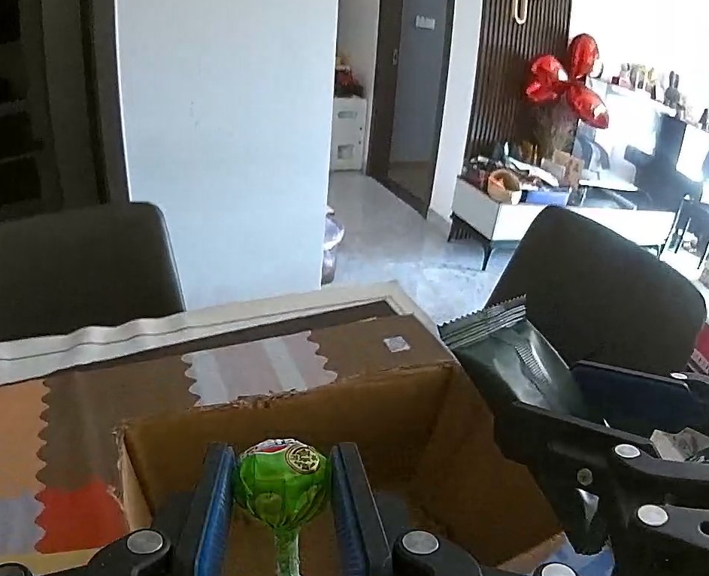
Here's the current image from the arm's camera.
In camera coordinates, pixel column 669, row 231 has a depth of 300 cm.
Taking pixel column 640, row 374 as the reference, pixel column 322, row 9 is farther away by 98 cm.
Of pixel column 600, row 93 and pixel column 395, row 480, the more remote from the camera is pixel column 600, row 93.
Of the two, pixel column 245, row 279 and pixel column 466, row 176, the farther is pixel column 466, row 176.
Pixel column 669, row 231 and pixel column 466, row 176 sit about 195 cm from each other.
